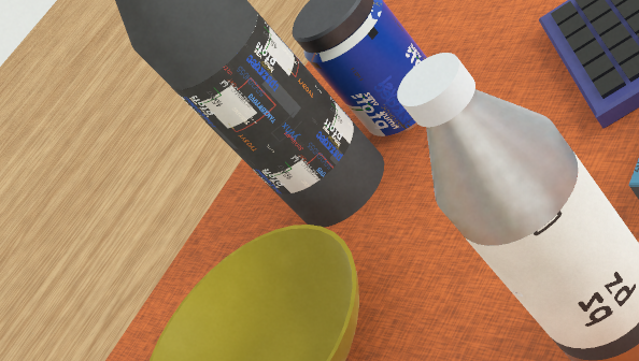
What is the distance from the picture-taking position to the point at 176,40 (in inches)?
23.96

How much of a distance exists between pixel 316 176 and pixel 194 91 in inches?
4.14

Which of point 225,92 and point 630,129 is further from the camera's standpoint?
point 225,92

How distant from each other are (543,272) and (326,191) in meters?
0.27

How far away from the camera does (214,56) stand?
0.62m

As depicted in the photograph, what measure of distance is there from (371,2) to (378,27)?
18mm

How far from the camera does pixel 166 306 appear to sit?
0.78 m

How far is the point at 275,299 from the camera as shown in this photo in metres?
0.67

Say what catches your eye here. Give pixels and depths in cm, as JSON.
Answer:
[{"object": "bowl", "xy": [260, 327], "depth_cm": 67.4}, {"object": "jar", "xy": [359, 53], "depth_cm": 67.9}, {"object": "bottle", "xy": [540, 221], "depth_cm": 41.6}]

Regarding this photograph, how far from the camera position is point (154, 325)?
2.520ft

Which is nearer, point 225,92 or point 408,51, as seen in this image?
point 225,92

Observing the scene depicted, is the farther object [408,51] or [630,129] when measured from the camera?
[408,51]

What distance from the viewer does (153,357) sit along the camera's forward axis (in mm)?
660

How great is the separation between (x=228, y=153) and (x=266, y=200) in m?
2.10

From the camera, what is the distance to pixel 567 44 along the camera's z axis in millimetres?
653

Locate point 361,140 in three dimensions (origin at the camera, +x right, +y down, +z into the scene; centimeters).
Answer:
(3.0, -2.9, 70.3)

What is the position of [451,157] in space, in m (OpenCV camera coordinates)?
(0.055, -0.010, 0.411)

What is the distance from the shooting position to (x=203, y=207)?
2.75 meters
